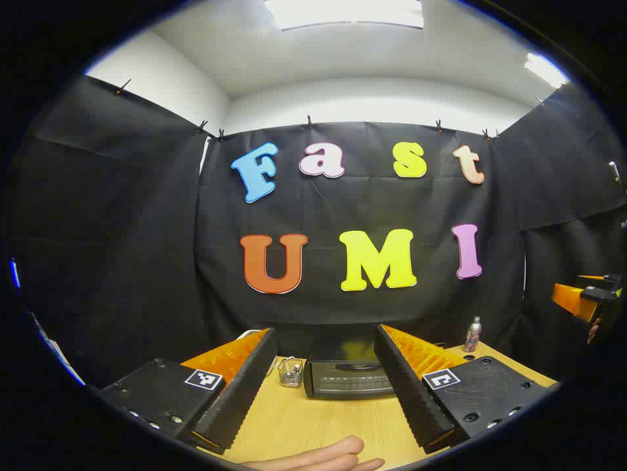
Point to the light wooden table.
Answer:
(304, 418)

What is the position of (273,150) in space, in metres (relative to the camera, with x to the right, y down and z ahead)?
(-0.208, -0.491, 0.980)

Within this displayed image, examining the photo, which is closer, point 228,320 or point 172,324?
point 172,324

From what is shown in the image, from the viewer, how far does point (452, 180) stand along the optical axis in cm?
86.3

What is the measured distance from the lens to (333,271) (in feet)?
2.744

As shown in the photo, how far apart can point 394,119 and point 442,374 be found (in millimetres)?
1361

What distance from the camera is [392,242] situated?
0.836 metres

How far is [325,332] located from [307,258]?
1.184 feet

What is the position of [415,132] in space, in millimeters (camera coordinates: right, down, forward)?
(560, -667, 944)

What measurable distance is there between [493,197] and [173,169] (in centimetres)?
159.8

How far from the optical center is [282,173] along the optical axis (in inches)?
37.90

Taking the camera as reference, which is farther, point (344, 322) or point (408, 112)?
point (408, 112)

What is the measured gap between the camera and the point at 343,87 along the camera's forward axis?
51.23 inches

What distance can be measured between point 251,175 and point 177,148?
0.420 meters

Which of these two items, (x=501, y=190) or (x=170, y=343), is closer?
(x=170, y=343)

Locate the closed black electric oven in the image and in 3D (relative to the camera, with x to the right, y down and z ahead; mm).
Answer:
[347, 379], at (78, 411, 402)

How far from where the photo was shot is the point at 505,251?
0.711 meters

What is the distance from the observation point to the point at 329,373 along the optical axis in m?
0.409

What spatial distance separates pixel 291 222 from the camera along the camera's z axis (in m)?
0.918
